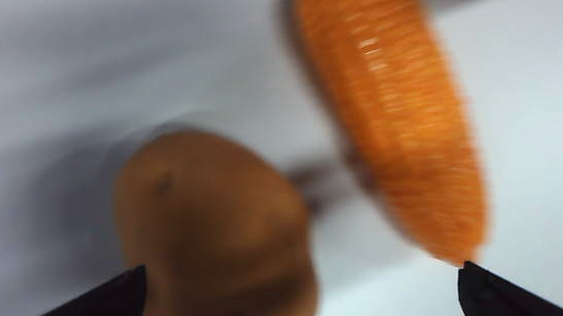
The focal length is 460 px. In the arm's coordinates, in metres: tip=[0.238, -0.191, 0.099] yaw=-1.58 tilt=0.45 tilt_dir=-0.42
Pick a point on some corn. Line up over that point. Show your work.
Corn: at (394, 105)
Going straight down, the gripper lands at: (288, 267)
Offset right in the picture: about 0.041 m
Offset up in the picture: about 0.059 m
Picture right, in the arm's axes = (cos(yaw), sin(yaw)) = (cos(-1.58), sin(-1.58)) = (-0.009, -1.000)
Picture up, in the arm's axes = (-sin(yaw), cos(yaw)) = (1.000, -0.009)
Move = offset right * picture right + offset up * picture up = 0.041 * (-0.009, -1.000) + 0.059 * (1.000, -0.009) = (0.059, -0.042) m
New position = tip + move = (0.238, -0.191) + (0.059, -0.042) = (0.297, -0.233) m
Distance to move = sqrt(0.059^2 + (-0.042)^2) = 0.072 m
Lined up already (within 0.02 m)? 0.072 >= 0.02, so no
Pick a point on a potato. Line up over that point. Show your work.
Potato: at (220, 267)
Going straight down, the gripper lands at: (288, 267)
Offset right in the picture: about -0.023 m
Offset up in the picture: about 0.001 m
Picture right, in the arm's axes = (cos(yaw), sin(yaw)) = (cos(-1.58), sin(-1.58)) = (-0.009, -1.000)
Picture up, in the arm's axes = (-sin(yaw), cos(yaw)) = (1.000, -0.009)
Move = offset right * picture right + offset up * picture up = -0.023 * (-0.009, -1.000) + 0.001 * (1.000, -0.009) = (0.001, 0.023) m
New position = tip + move = (0.238, -0.191) + (0.001, 0.023) = (0.239, -0.168) m
Distance to move = sqrt(0.001^2 + 0.023^2) = 0.023 m
Lined up already (within 0.02 m)? 0.023 >= 0.02, so no
